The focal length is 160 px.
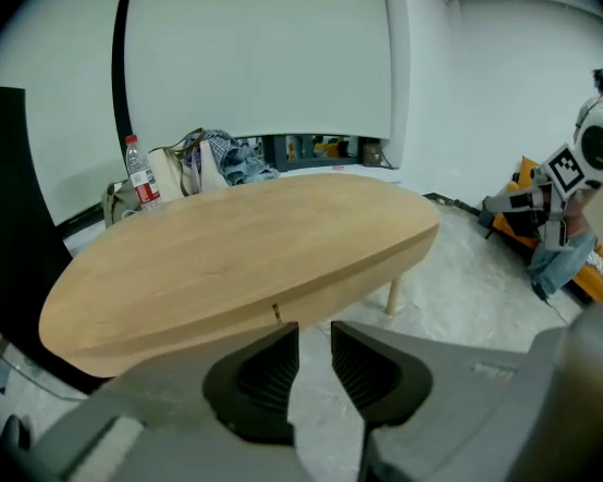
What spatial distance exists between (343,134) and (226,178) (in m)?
0.825

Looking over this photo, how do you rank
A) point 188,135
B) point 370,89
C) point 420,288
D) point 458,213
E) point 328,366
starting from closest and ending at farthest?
1. point 328,366
2. point 188,135
3. point 420,288
4. point 370,89
5. point 458,213

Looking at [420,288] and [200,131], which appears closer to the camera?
[200,131]

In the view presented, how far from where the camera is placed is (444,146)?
1.302 meters

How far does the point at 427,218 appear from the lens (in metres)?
0.311

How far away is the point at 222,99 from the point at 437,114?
178.1cm

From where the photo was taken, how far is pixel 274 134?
2.766ft

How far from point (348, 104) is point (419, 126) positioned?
68.9cm

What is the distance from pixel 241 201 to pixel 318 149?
119.6cm

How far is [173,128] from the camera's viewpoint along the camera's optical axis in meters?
0.617

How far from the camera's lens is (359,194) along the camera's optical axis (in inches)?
16.50

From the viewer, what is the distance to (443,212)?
1369mm

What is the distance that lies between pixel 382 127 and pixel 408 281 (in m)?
1.136

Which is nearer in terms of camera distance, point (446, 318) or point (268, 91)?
point (446, 318)

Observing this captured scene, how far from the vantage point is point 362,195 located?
410 mm

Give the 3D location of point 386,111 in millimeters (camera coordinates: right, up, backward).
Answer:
(650, 1001, -968)

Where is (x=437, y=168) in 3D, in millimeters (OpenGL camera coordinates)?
(1521, 822, -1421)

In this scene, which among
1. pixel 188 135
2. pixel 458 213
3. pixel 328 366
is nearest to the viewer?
pixel 328 366

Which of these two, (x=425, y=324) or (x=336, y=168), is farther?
(x=336, y=168)

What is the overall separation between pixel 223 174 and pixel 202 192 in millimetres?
120

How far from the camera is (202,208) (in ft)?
1.235

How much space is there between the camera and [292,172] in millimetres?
1030

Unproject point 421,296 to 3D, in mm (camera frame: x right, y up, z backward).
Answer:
(541, -255, -618)
